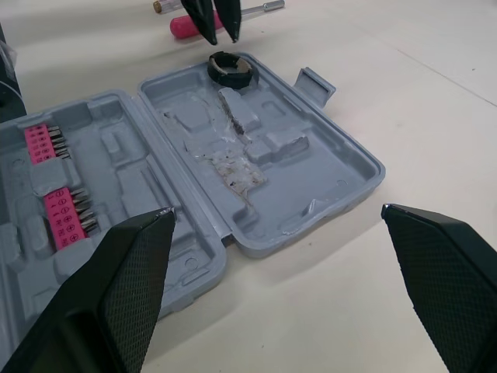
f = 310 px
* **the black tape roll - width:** 44 mm
